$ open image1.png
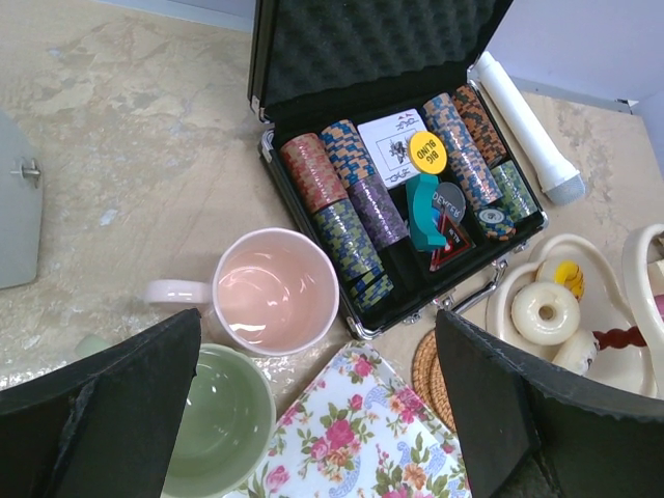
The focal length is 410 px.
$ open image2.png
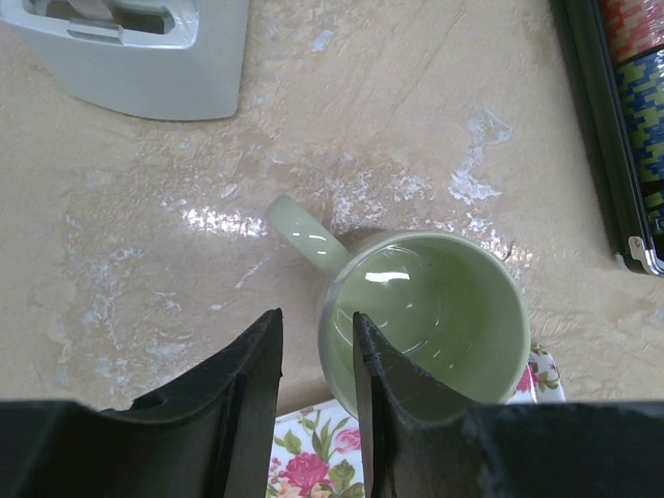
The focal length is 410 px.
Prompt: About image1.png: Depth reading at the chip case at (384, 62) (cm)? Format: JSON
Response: {"estimate_cm": 40.6}

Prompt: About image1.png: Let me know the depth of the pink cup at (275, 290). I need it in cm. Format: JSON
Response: {"estimate_cm": 35.2}

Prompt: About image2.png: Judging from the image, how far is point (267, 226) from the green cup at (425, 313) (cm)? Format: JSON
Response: {"estimate_cm": 10.8}

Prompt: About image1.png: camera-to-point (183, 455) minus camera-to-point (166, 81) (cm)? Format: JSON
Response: {"estimate_cm": -7.7}

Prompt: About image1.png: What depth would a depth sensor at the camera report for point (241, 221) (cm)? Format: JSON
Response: {"estimate_cm": 36.5}

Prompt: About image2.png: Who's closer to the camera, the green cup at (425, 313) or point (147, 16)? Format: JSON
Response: {"estimate": "point (147, 16)"}

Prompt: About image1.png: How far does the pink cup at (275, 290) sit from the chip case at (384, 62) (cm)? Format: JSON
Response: {"estimate_cm": 25.2}

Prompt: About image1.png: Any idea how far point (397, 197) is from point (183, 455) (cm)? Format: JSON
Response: {"estimate_cm": 30.0}

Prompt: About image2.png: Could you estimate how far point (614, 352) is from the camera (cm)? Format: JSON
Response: {"estimate_cm": 26.3}

